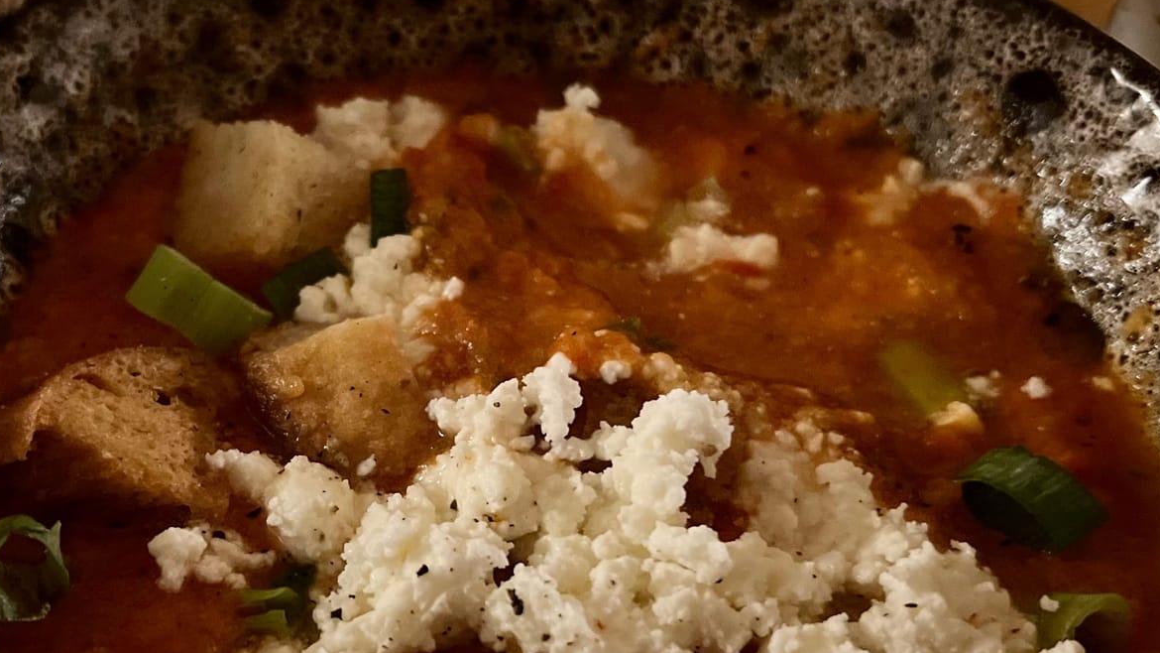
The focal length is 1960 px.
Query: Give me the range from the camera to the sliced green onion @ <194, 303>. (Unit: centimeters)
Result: 22.9
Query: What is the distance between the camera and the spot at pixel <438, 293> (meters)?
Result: 0.227
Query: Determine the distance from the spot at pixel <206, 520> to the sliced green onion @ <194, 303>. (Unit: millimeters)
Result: 32
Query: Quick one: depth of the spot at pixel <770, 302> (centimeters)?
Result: 23.6
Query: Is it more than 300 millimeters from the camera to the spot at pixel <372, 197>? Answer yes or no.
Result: No.
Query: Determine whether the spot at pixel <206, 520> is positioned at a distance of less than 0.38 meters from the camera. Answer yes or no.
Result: Yes.
